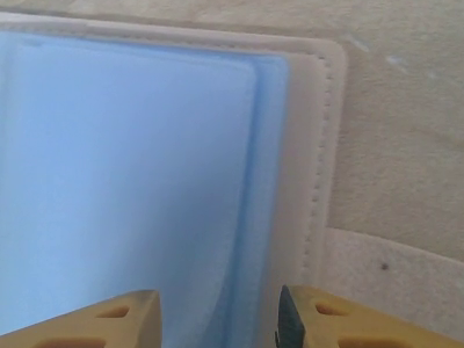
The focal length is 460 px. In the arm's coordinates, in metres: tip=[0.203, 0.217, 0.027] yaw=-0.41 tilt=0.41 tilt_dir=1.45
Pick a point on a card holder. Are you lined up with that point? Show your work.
Card holder: at (120, 171)
Going straight down, the gripper lands at: (229, 289)
Offset right in the picture ≈ -0.025 m
Offset up in the picture ≈ 0.026 m
Picture right, in the arm's axes = (cos(yaw), sin(yaw)) = (cos(-0.41), sin(-0.41)) = (0.917, -0.399)
Picture up, in the arm's axes = (-sin(yaw), cos(yaw)) = (0.399, 0.917)
Move = offset right × picture right + offset up × picture up = -0.025 × (0.917, -0.399) + 0.026 × (0.399, 0.917) = (-0.013, 0.034) m
Goal = tip + move = (0.203, 0.217) + (-0.013, 0.034) = (0.190, 0.251) m
Length of the move = √((-0.013)² + 0.034²) = 0.036 m
Lined up (within 0.02 m)? 0.036 ≥ 0.02, so no
